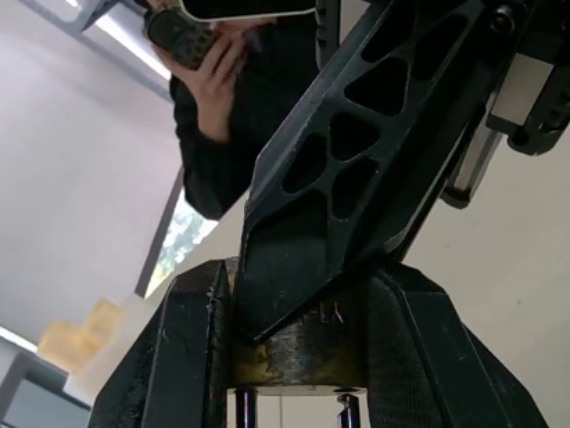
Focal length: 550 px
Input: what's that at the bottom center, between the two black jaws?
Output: It's a worn, brass-colored metal body with two shiny metal rods below it, likely a padlock.
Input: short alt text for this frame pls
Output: Wrist view of gripper holding worn metal object
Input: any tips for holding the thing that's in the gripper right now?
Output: Keep a firm, even grip on its sides, since smooth metal could slip.
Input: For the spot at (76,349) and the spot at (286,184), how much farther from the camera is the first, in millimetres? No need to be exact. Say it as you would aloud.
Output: five hundred forty-four millimetres
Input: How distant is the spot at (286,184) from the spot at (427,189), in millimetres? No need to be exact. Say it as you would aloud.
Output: twenty-four millimetres
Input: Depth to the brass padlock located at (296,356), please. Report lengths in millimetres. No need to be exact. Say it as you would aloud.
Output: eighty-seven millimetres
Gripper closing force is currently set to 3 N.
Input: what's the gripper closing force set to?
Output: It's set to 3 N.
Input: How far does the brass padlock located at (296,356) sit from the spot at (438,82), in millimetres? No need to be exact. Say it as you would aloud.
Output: fifty-three millimetres
